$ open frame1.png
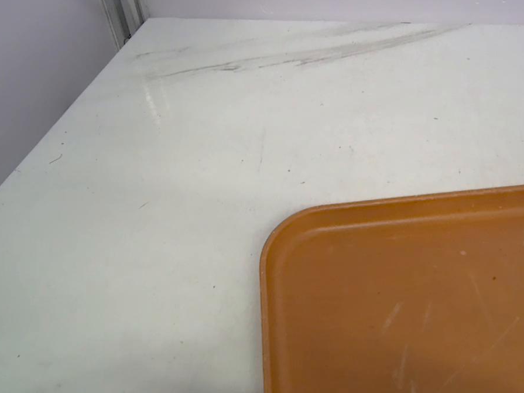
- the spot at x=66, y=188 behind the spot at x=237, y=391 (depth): 4.0 inches
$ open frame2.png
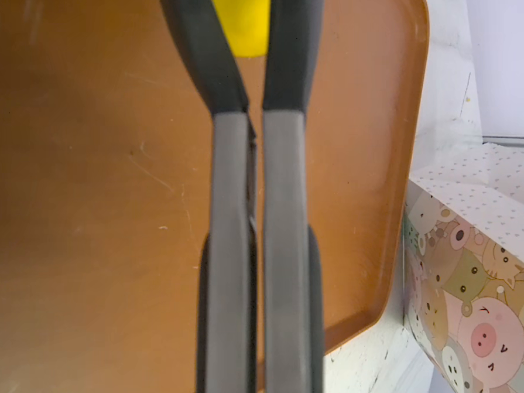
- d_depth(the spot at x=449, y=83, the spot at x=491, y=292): 8.5 inches
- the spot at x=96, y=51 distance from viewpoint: 4.8 inches
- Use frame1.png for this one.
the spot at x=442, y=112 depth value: 10.9 inches
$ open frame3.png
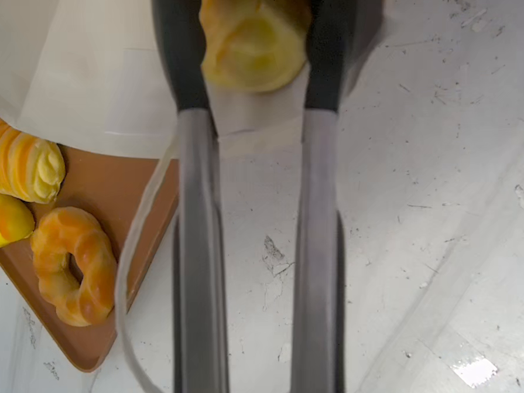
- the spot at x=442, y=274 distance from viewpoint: 8.5 inches
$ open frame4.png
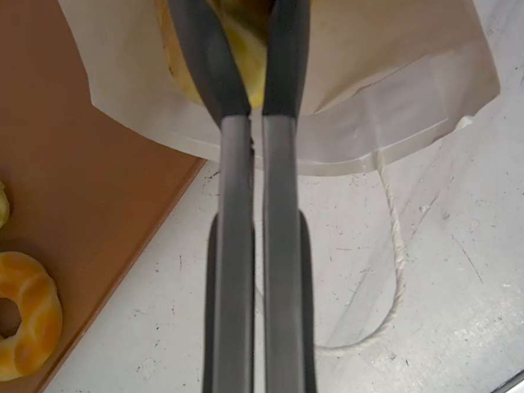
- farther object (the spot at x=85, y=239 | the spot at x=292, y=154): The spot at x=85, y=239
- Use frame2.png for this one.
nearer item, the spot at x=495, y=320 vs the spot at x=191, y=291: The spot at x=191, y=291
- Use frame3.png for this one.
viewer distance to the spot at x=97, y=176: 13.9 inches
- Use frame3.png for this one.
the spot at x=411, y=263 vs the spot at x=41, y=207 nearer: The spot at x=411, y=263
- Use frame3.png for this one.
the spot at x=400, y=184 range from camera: 8.8 inches
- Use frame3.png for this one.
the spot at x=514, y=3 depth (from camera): 7.4 inches
